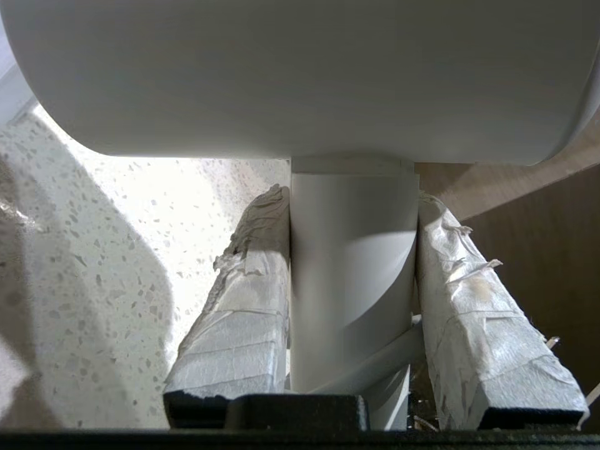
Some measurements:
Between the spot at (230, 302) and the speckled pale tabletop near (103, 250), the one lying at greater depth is the speckled pale tabletop near (103, 250).
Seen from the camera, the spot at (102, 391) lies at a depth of 0.143 m.
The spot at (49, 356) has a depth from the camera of 0.131 m.
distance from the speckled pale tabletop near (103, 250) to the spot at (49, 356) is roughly 0.046 m
